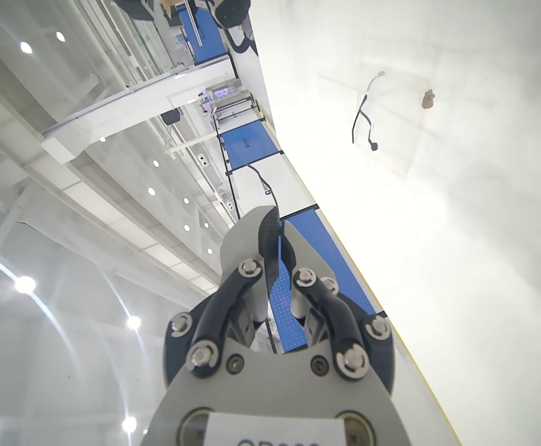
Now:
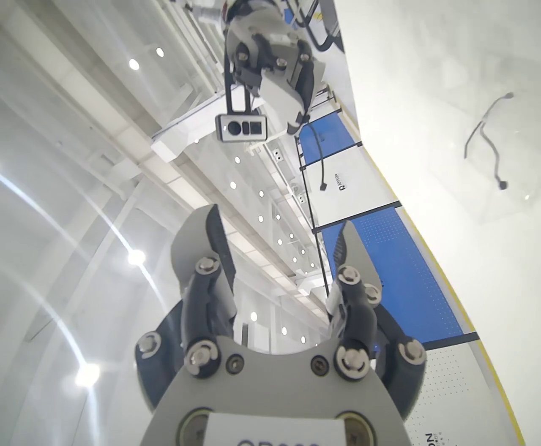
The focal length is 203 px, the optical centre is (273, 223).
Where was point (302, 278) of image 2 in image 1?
hidden
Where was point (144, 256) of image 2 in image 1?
[34, 282]
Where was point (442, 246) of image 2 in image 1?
[345, 229]
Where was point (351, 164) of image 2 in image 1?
[275, 170]
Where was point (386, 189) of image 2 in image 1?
[306, 193]
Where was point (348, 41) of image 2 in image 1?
[258, 40]
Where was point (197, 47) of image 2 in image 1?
[107, 36]
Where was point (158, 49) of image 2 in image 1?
[58, 33]
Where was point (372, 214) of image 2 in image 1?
[297, 216]
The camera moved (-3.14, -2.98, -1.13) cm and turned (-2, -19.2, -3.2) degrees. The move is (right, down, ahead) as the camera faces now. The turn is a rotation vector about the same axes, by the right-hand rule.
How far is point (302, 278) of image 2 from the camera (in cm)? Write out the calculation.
Same point in image 1: hidden, so can't triangulate
Depth: about 625.8 cm
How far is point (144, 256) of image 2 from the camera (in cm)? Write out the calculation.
Same point in image 1: (34, 282)
Lens distortion: too large to triangulate
Depth: about 408.4 cm
